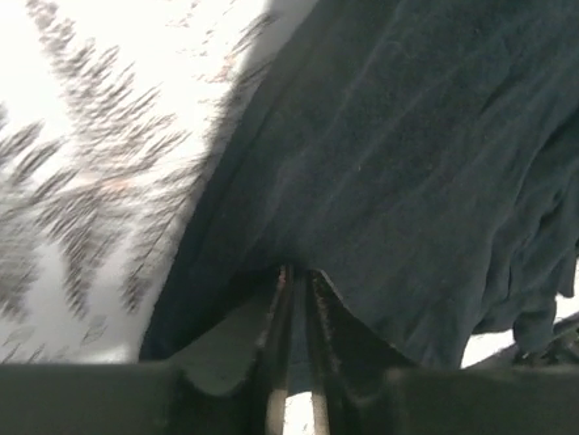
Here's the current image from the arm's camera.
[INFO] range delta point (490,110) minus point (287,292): 0.8 inches
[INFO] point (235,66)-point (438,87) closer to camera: point (235,66)
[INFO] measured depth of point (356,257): 6.3 inches
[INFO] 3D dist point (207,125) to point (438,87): 2.6 inches
